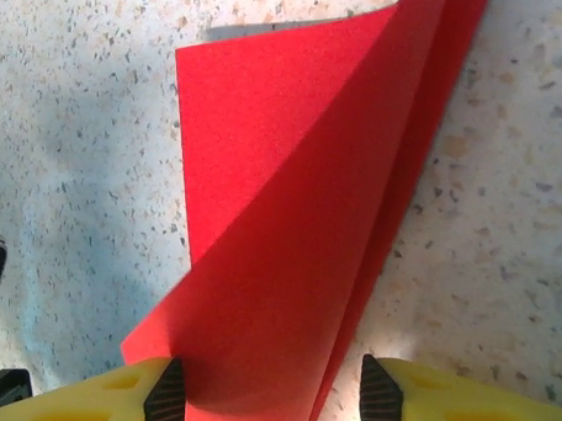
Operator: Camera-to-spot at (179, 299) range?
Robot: 8.7 cm.
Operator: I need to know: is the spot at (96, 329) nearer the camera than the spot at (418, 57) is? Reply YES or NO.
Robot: NO.
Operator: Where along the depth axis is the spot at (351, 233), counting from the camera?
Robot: 8.4 cm.
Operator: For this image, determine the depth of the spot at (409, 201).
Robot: 9.5 cm.
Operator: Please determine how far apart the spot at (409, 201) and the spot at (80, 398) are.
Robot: 6.7 cm.
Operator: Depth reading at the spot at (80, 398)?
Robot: 7.2 cm.
